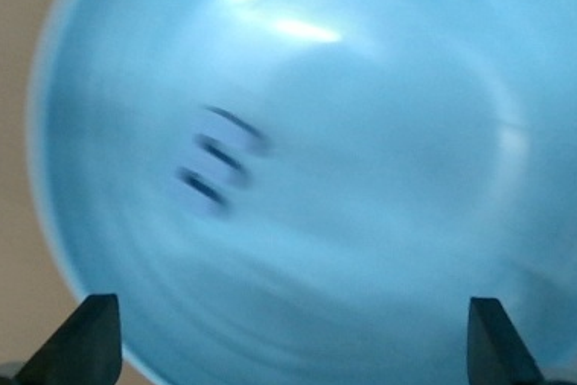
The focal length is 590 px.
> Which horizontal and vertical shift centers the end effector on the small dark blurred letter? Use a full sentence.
The horizontal and vertical correction to target the small dark blurred letter is 0.028 m left and 0.040 m up.
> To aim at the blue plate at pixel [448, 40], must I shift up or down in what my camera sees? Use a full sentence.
Pointing the TCP at the blue plate means moving it in the image up.
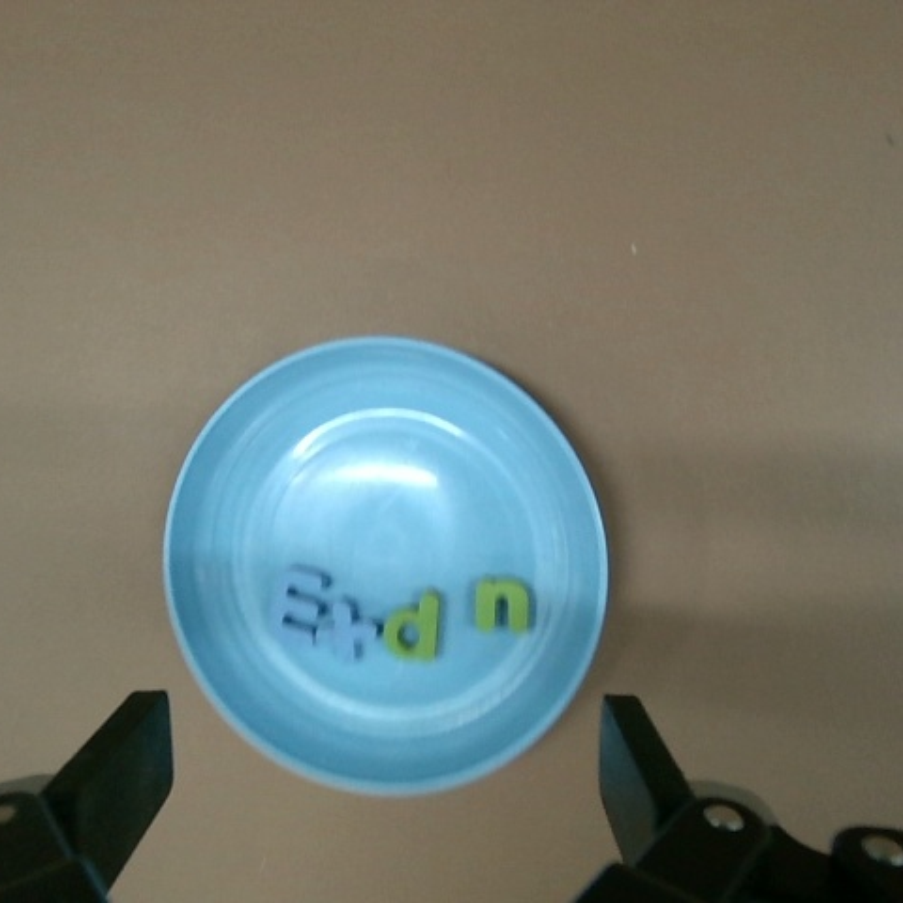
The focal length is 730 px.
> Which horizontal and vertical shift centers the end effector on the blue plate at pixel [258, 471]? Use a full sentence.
The horizontal and vertical correction to target the blue plate at pixel [258, 471] is 0.071 m left and 0.041 m up.
